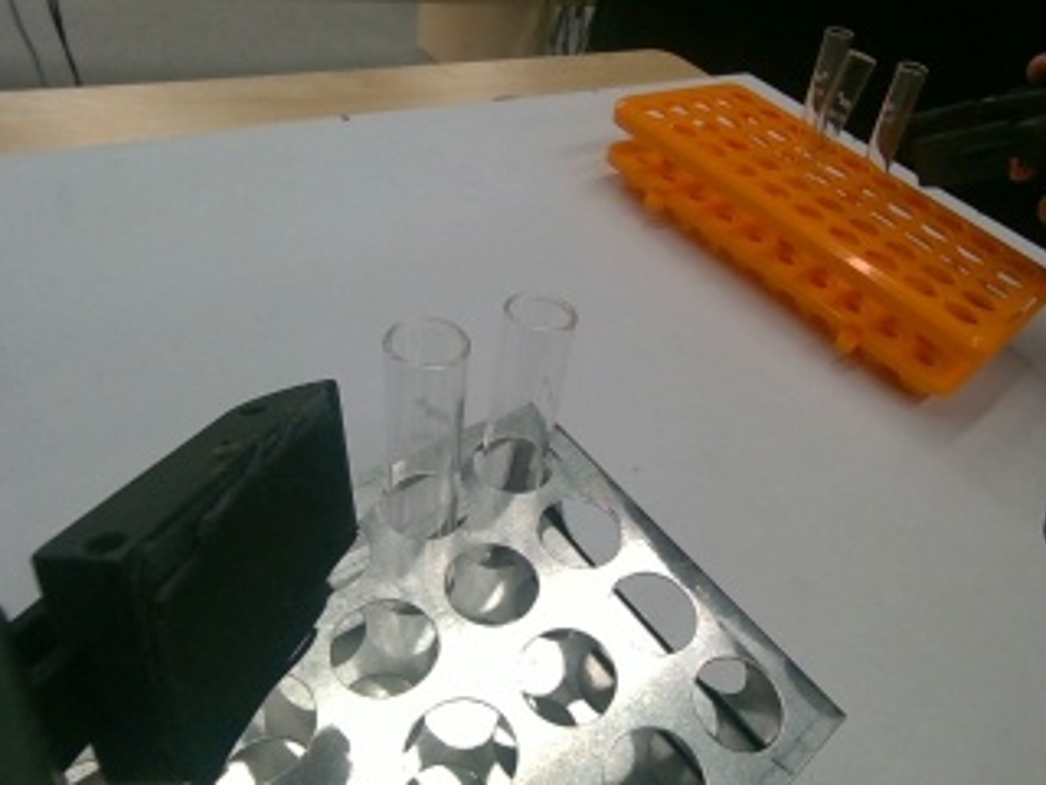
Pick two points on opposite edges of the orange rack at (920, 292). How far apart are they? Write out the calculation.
Physical size ≈ 23.9 cm
Opposite edges: (618, 105), (999, 345)
Size in pixels = √((999 − 618)² + (345 − 105)²) = 450 px
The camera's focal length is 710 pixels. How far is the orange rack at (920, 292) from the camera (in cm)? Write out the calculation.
Distance from the camera = focal length × physical size / size in pixels = 710 × 23.9 / 450 = 37.7 cm
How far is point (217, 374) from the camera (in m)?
0.255
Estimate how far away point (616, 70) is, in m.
0.642
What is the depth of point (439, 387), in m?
0.128
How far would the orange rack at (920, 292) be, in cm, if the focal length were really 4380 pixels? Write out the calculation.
Distance from the camera = focal length × physical size / size in pixels = 4380 × 23.9 / 450 = 232.6 cm
